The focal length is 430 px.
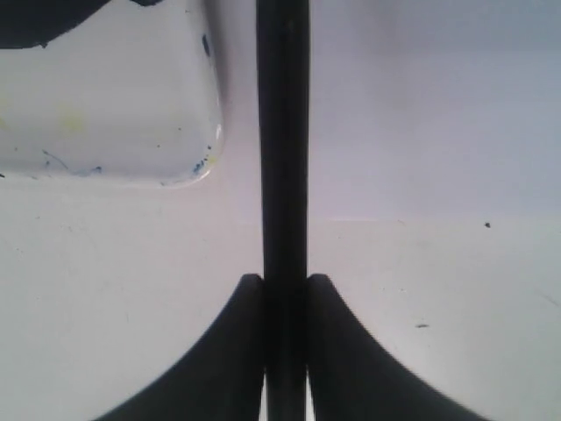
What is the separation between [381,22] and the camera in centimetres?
13.2

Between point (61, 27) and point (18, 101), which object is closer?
point (61, 27)

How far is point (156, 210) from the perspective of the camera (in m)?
0.203

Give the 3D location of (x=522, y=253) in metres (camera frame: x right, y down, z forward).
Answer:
(0.088, 0.023, 0.158)

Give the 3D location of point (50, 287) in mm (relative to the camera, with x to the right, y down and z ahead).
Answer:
(-138, 58, 263)

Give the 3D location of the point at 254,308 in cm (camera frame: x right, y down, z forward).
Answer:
(-0.5, 2.6, 9.6)

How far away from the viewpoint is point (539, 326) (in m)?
0.172

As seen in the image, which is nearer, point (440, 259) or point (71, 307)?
point (440, 259)

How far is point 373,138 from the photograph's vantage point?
0.498 feet

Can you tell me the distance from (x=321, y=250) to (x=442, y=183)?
2.29 inches

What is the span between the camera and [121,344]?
27.3 cm

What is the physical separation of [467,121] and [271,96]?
0.275 feet

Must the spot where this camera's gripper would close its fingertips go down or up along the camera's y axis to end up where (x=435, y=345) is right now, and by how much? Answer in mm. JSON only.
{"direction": "down", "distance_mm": 37}

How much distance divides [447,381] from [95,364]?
0.740ft

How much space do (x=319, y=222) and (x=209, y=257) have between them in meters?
0.062

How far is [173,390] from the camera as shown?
0.220 ft

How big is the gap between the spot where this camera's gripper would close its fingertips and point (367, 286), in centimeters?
7.8

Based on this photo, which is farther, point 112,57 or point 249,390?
point 112,57

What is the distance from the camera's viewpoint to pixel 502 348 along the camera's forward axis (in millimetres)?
183

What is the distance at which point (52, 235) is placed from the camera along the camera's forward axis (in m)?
0.237

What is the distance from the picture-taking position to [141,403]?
0.209 feet

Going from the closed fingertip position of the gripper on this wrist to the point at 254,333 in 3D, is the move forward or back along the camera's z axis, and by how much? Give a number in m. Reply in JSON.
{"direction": "back", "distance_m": 0.030}

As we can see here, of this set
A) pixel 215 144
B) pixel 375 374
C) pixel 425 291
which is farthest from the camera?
pixel 425 291

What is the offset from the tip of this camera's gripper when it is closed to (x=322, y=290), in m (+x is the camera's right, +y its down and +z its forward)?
(0.009, -0.008, -0.016)

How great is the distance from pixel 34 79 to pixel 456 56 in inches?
6.41

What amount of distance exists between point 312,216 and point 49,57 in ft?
0.402

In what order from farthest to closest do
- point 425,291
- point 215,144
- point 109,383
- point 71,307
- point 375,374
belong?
point 109,383 > point 71,307 > point 425,291 > point 215,144 > point 375,374
